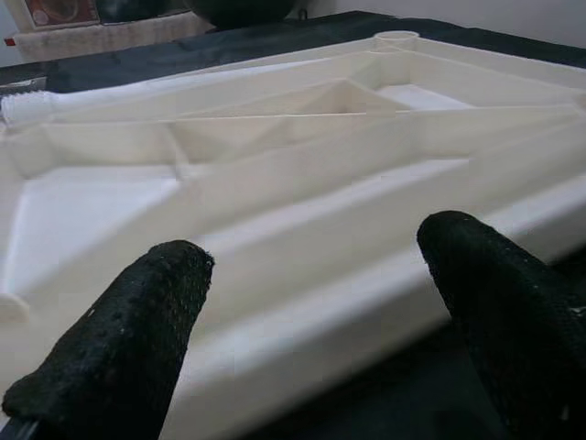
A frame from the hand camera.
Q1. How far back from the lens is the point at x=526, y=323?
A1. 6.4 centimeters from the camera.

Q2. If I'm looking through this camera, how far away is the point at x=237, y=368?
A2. I'd say 10.8 centimeters.

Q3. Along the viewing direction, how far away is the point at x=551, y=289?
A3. About 6.3 centimeters from the camera.

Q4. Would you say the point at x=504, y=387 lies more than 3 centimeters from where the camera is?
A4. Yep.

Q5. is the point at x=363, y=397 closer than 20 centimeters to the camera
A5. Yep.

